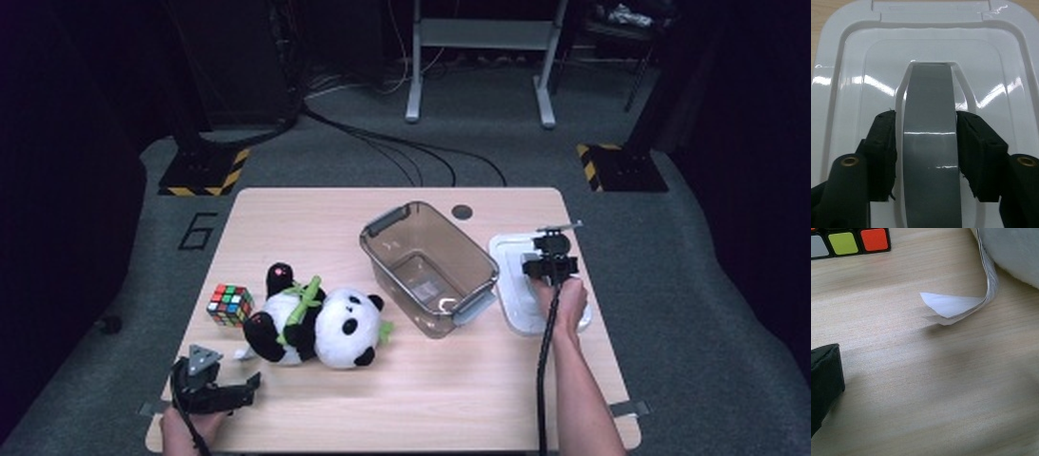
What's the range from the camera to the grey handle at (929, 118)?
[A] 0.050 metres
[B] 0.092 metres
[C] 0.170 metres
B
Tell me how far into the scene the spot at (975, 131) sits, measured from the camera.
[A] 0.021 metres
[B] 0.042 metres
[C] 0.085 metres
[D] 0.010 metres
C
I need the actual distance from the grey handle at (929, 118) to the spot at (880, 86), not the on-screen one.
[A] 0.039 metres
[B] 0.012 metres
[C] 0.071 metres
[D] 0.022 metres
C
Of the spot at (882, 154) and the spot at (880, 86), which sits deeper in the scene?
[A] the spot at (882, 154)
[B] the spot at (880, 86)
B
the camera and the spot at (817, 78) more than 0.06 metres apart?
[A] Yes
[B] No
A
